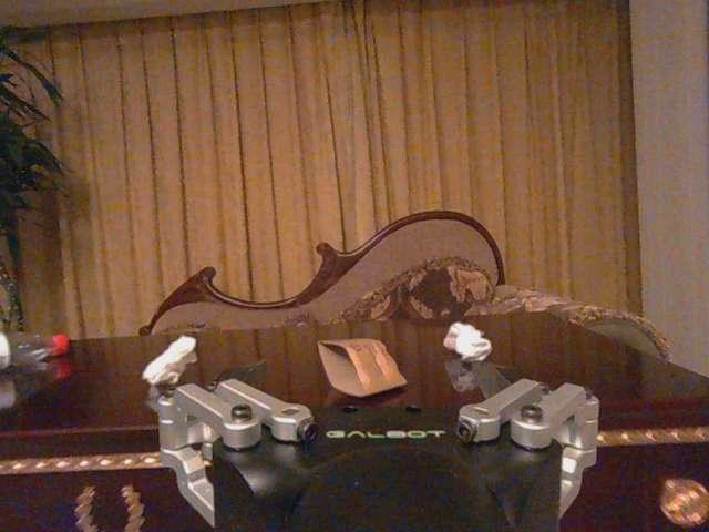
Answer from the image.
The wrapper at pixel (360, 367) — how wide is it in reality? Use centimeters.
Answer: 8.1 centimeters
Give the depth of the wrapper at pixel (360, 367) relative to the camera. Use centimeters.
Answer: 43.6 centimeters
